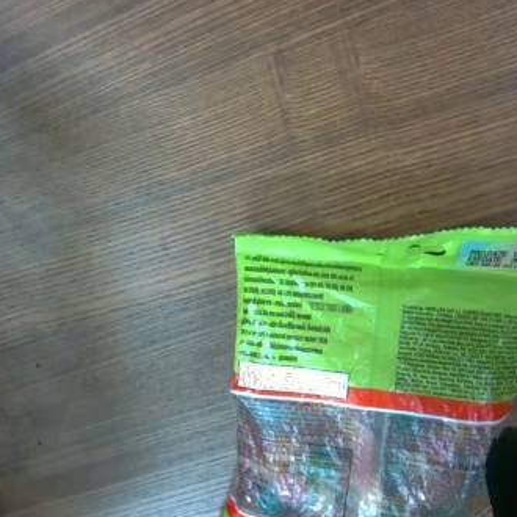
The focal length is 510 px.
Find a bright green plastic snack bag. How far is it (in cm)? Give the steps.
Position in the image: (387, 325)
Edge pixels: (234, 378), (516, 393)
Apparent size = sqrt((516 - 234)^2 + (393 - 378)^2) = 282 px
Actual size: about 12.3 cm
Distance = focal length * actual size / apparent size = 510 * 12.3 / 282 = 22.2 cm
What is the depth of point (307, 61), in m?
0.239
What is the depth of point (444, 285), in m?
0.217
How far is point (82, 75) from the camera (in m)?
0.254
